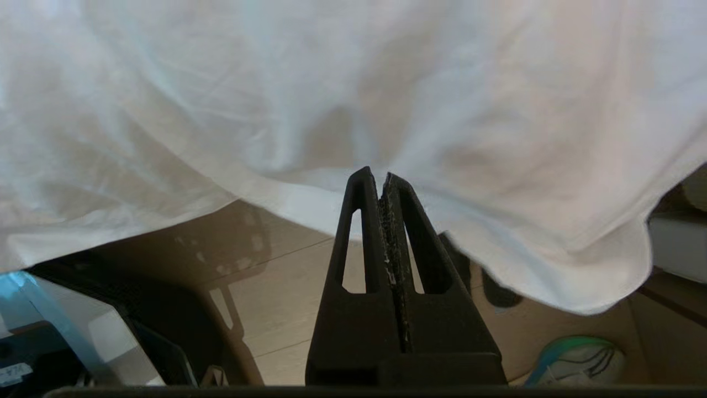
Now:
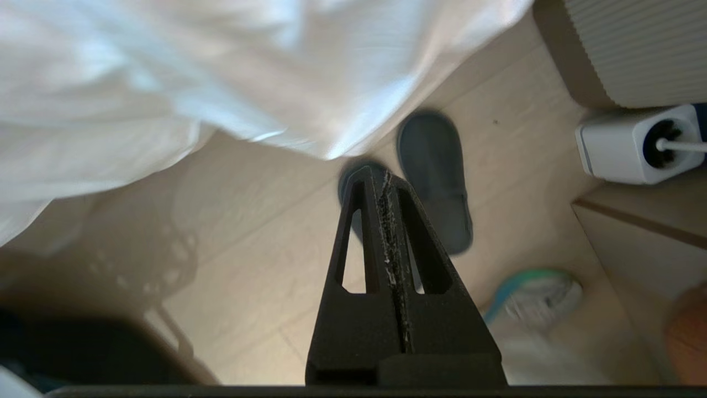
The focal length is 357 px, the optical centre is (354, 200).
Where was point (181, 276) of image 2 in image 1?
[252, 265]
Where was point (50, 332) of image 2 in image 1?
[143, 287]
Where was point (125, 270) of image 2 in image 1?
[205, 248]
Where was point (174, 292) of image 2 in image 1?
[242, 278]
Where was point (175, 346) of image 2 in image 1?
[230, 326]
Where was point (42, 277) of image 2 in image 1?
[135, 237]
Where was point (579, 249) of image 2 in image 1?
[624, 330]
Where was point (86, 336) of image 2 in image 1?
[167, 298]
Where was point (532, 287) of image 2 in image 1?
[570, 355]
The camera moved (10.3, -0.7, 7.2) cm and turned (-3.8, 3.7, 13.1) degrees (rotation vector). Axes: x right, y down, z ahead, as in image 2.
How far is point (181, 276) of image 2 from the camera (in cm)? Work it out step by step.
In image 1: (252, 265)
Lens distortion: small
Without the rotation = (252, 265) rotated by (3.8, -3.7, -13.1) degrees = (243, 266)
Disparity in x = 243 - 181 = 62 px
Pixels from centre = 243 - 354 = -111 px
Depth = (focal length * move right - pixels from centre * move ahead) / disparity = (357 * 10.3 - (-111) * 7.2) / 62 = (3677.1 - (-799.2)) / 62 = 4476.3 / 62 = 72.2 cm
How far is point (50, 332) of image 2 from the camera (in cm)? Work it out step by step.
In image 1: (143, 287)
Lens distortion: small
Without the rotation = (143, 287) rotated by (3.8, -3.7, -13.1) degrees = (139, 314)
Disparity in x = 139 - 50 = 89 px
Pixels from centre = 139 - 354 = -215 px
Depth = (focal length * move right - pixels from centre * move ahead) / disparity = (357 * 10.3 - (-215) * 7.2) / 89 = (3677.1 - (-1548)) / 89 = 5225.1 / 89 = 58.7 cm
